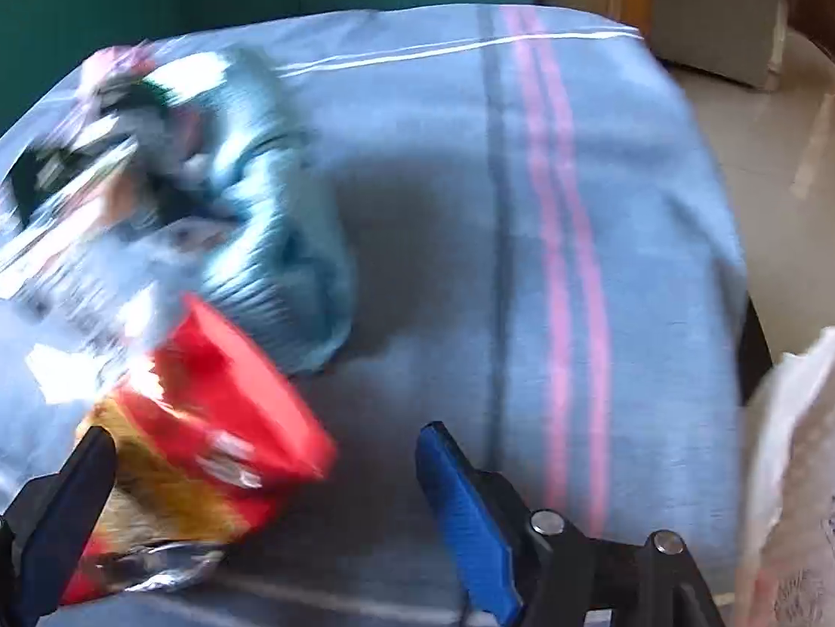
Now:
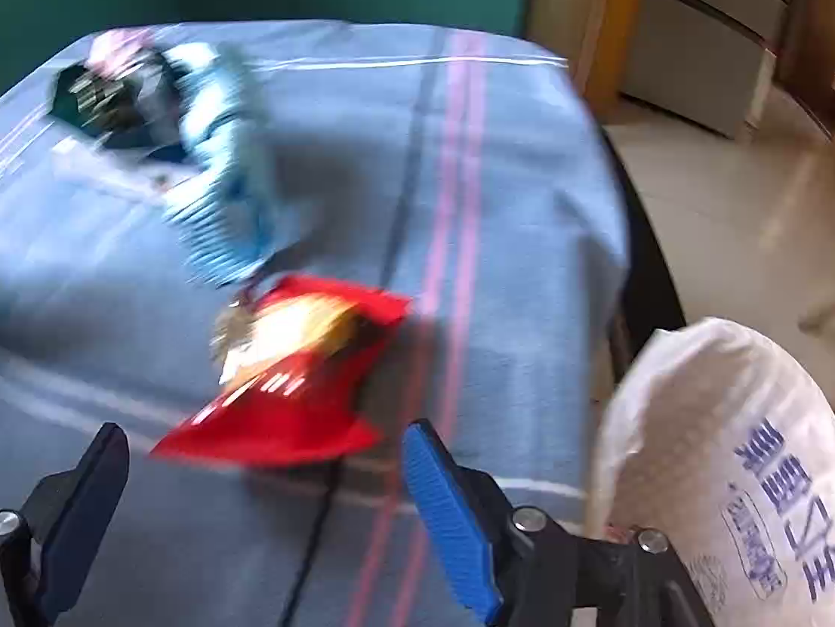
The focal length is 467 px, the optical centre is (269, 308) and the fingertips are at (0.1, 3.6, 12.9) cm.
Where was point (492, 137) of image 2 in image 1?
[584, 132]
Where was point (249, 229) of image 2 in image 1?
[314, 305]
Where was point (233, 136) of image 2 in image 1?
[273, 174]
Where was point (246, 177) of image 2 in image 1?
[300, 233]
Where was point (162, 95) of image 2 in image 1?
[169, 125]
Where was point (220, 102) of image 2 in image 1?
[247, 125]
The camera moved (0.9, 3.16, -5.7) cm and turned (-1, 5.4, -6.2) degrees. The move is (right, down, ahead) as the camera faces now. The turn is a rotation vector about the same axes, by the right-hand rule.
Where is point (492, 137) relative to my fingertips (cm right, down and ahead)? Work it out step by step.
In image 1: (584, 132)
Lens distortion: too large to triangulate
Depth: about 24.5 cm
Right of the camera: about 13.5 cm
Down from the camera: about -10.4 cm
Offset = (right, down, depth) - fingertips = (13.5, -10.4, 24.5) - (0.1, 3.6, 12.9) = (13.4, -14.0, 11.6) cm
Is that point where the fingertips would close? no
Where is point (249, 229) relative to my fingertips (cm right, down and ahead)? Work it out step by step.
In image 1: (314, 305)
Lens distortion: small
With the camera's turn undone = (314, 305) rotated by (1, -5.4, 6.2) degrees = (270, 299)
Parallax in y = 299 - 229 = 70 px
Pixels from centre = 299 - 308 = -9 px
Depth = (focal length * move down - pixels from centre * move ahead) / parallax = (467 * 3.16 - (-9) * (-5.7)) / 70 = (1475.72 - 51.3) / 70 = 1424.42 / 70 = 20.3 cm
Right of the camera = (x - centre x) * depth / focal length = (249 - 269) * 20.3 / 467 = -0.9 cm
Down from the camera = (y - centre y) * depth / focal length = (229 - 308) * 20.3 / 467 = -3.4 cm
Offset = (right, down, depth) - fingertips = (-0.9, -3.4, 20.3) - (0.1, 3.6, 12.9) = (-1.0, -7.0, 7.4) cm
Is that point where the fingertips would close? no
